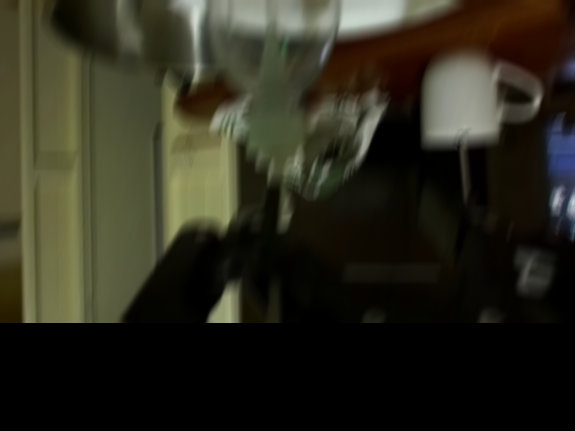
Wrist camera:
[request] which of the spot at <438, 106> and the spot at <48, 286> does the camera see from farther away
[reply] spot at <48, 286>
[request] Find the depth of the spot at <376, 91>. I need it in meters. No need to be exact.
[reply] 0.51
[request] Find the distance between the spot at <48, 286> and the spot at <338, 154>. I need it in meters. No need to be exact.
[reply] 1.34
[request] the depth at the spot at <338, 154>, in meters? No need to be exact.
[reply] 0.56
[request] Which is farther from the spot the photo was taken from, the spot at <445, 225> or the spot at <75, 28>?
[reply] spot at <75, 28>
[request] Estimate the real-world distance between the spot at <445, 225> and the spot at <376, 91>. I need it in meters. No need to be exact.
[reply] 0.40
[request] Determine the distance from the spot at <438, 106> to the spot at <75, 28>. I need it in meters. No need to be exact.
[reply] 0.42
